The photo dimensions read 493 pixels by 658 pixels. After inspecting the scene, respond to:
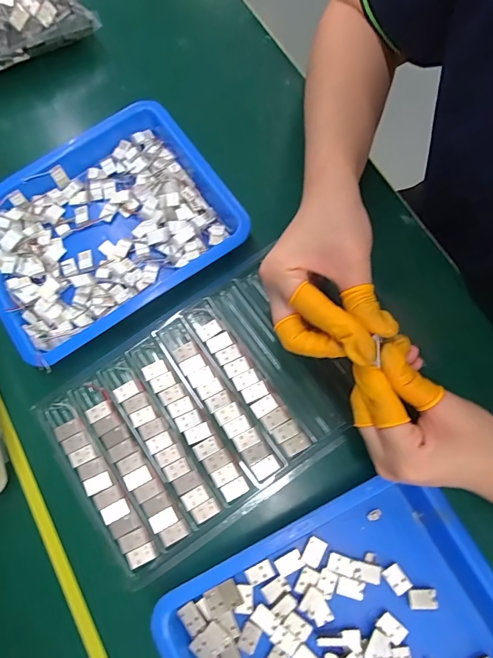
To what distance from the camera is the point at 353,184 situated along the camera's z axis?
26.8 centimetres

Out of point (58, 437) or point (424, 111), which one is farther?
point (424, 111)

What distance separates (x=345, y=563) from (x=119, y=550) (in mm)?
163

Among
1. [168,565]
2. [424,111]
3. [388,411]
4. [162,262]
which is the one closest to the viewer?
[388,411]

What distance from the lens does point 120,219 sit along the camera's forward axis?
1.135ft

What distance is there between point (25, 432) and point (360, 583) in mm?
276

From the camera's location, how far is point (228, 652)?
0.239m

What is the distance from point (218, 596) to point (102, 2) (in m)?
0.581

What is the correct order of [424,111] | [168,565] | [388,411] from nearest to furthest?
[388,411] < [168,565] < [424,111]

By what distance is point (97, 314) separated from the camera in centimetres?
31.3

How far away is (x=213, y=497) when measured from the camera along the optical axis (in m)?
0.273

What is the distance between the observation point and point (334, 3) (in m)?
0.356

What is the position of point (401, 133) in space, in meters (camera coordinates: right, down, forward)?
(0.226, -0.286, 0.627)

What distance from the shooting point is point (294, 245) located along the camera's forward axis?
9.94 inches

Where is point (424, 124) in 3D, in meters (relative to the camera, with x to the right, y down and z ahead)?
(0.257, -0.294, 0.622)

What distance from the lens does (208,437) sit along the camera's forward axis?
0.285m

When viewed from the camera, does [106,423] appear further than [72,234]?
No

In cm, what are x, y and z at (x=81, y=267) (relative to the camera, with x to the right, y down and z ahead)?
(-14.9, -5.1, 32.6)

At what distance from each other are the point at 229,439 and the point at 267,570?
0.315 ft

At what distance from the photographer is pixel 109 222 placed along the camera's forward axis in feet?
1.131

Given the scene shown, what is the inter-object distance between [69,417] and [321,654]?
0.817 feet

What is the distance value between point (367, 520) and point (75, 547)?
0.219 m

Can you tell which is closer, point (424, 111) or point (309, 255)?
point (309, 255)
